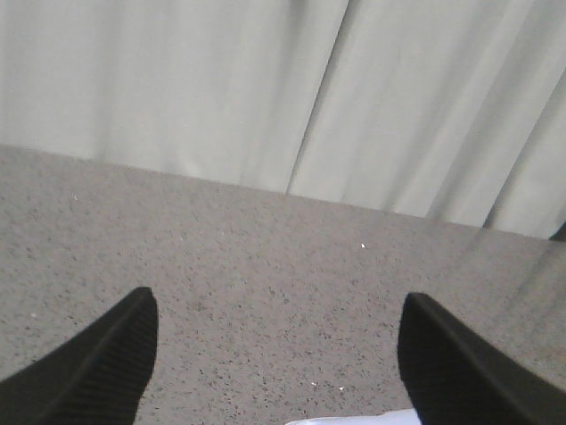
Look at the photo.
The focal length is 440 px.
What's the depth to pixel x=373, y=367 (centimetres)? 40.2 centimetres.
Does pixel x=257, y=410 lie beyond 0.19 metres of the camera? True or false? True.
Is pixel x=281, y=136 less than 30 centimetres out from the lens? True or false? False.
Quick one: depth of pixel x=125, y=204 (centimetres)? 47.8 centimetres.
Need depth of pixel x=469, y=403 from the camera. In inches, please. 3.3 inches.
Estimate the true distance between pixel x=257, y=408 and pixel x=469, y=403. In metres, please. 0.270 metres.
